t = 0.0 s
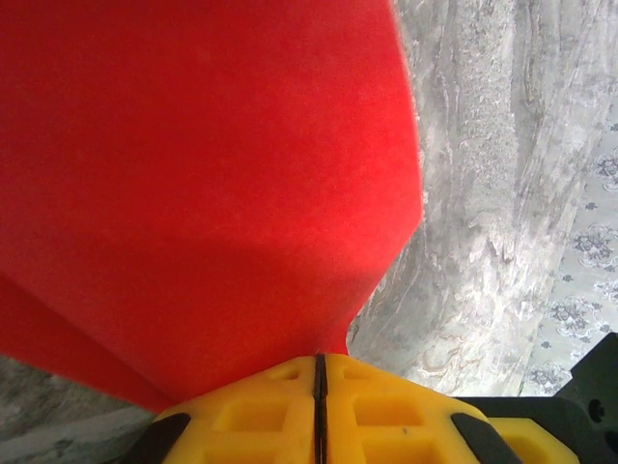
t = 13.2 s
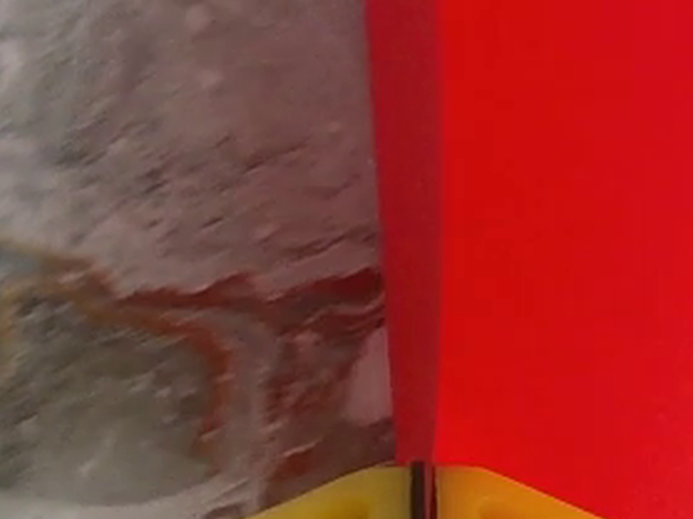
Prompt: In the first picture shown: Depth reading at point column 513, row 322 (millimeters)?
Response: ~351 mm.

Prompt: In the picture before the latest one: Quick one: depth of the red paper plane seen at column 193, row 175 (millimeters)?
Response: ~55 mm.

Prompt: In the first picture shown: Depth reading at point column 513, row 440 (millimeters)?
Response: ~97 mm.

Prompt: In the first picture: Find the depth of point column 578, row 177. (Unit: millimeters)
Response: ~443 mm.

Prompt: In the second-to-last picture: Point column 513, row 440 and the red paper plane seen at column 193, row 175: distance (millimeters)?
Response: ~102 mm.

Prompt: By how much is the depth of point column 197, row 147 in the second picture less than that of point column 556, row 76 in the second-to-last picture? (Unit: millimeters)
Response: 113 mm.

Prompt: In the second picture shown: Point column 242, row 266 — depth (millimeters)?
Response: ~116 mm.

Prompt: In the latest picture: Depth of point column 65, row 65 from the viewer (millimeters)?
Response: ~102 mm.

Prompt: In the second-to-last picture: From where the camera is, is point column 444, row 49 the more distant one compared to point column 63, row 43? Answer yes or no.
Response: Yes.

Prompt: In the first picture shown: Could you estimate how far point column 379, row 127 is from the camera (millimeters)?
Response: ~88 mm.

